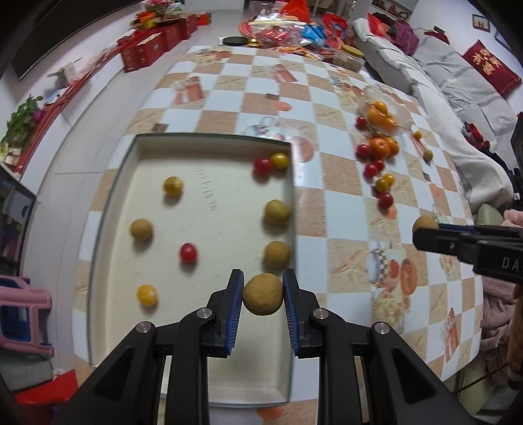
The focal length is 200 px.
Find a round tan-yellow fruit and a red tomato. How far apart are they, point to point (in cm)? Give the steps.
Round tan-yellow fruit: at (263, 294), depth ≈ 10.5 cm
Red tomato: at (188, 252), depth ≈ 18.5 cm
Difference in the image plane ≈ 7.4 cm
Depth difference = 18.5 − 10.5 = 8.0 cm
Straight-line distance = √(difference in the image plane² + depth difference²) = √(7.4² + 8.0²) = 10.9 cm
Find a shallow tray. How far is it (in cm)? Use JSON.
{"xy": [209, 139], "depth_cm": 22.9}
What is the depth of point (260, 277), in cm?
11.1
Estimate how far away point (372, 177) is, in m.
0.278
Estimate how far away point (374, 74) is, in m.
1.450
